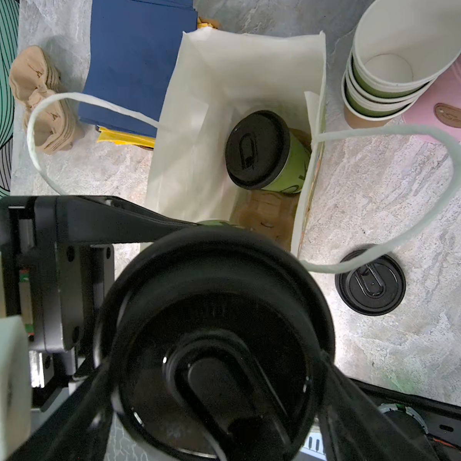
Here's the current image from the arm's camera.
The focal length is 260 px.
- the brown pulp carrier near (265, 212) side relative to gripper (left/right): right
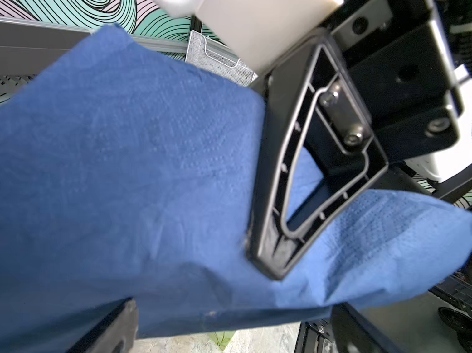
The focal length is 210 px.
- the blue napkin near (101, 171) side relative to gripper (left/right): left
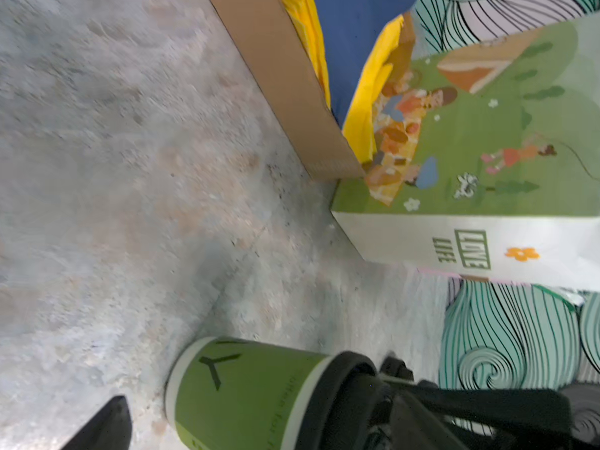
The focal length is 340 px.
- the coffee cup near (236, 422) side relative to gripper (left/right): left
